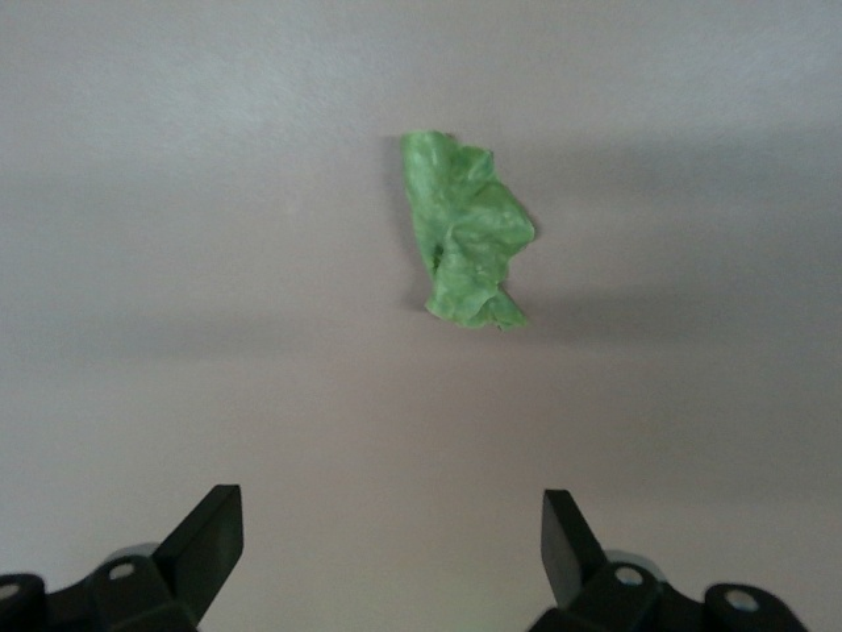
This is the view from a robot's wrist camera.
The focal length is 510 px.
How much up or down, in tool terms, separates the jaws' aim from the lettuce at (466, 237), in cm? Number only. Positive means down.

-10.1

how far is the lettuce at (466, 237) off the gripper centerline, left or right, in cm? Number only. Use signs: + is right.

3.6

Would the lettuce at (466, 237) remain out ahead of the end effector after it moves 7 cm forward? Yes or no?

yes

